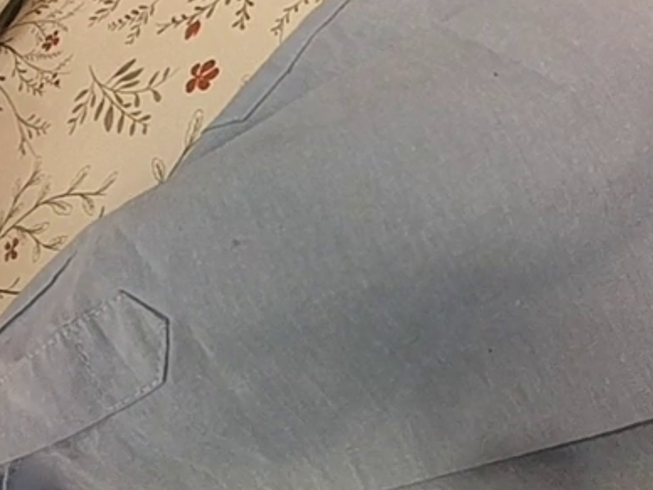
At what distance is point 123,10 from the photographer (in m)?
0.279

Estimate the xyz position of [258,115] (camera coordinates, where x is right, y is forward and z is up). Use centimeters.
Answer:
(-2.5, 20.7, 4.7)

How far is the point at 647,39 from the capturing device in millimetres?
170

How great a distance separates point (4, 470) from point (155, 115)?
15.7 cm

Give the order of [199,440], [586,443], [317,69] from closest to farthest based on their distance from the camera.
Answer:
1. [586,443]
2. [199,440]
3. [317,69]

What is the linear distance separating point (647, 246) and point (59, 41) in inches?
12.14

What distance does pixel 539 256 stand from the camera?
6.41 inches

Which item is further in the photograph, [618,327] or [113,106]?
[113,106]

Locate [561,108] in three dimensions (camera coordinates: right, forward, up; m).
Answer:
(0.074, 0.169, 0.044)

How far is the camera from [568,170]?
6.40 inches

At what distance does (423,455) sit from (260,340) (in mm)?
60

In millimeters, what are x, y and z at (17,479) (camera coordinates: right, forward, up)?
(-105, 163, -76)

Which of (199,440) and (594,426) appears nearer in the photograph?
(594,426)

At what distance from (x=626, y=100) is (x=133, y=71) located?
214mm

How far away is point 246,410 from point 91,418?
0.163ft

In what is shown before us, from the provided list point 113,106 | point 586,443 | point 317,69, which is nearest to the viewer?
point 586,443

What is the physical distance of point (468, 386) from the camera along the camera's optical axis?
16.4 cm

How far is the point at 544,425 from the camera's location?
0.504 ft

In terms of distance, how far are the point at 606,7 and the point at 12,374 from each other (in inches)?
9.55

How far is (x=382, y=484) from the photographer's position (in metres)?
0.163

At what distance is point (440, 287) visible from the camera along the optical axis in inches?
6.55

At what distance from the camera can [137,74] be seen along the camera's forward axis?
0.841 ft

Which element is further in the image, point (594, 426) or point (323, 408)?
point (323, 408)
